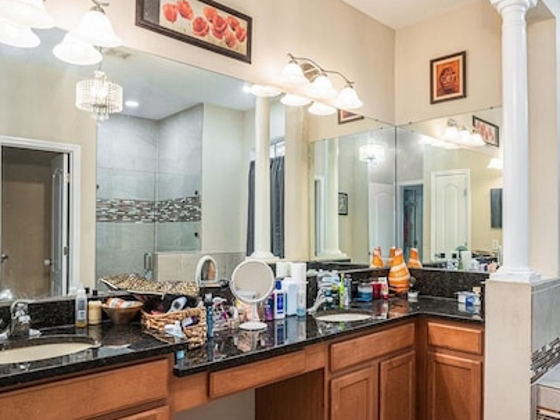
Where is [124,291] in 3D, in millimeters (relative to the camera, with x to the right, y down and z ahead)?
(-705, 380, 2141)

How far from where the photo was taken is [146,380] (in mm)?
1578

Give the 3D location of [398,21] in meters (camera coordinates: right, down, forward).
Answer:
(0.94, -1.47, 3.44)

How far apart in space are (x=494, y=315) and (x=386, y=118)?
1792 millimetres

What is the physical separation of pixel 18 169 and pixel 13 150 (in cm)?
8

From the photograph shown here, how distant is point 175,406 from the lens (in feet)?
5.44

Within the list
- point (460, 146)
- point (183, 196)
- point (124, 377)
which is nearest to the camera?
point (124, 377)

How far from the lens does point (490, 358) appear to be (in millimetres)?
2331

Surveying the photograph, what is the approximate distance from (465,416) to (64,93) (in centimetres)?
264

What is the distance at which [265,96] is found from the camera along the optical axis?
2684mm

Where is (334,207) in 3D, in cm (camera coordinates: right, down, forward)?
(41, -2, 321)

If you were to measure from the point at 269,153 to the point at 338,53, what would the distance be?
97 centimetres

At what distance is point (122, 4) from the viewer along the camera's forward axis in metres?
2.18

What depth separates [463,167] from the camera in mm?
3104

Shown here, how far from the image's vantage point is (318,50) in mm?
3000

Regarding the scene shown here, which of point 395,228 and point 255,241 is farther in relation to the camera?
point 395,228

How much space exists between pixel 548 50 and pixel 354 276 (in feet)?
6.31

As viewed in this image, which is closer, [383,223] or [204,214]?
[204,214]

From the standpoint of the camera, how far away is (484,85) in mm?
2999

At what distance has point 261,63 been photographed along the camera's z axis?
269 cm

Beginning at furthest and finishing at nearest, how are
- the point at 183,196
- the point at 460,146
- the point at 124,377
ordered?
the point at 460,146 → the point at 183,196 → the point at 124,377

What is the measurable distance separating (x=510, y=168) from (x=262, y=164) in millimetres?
1440
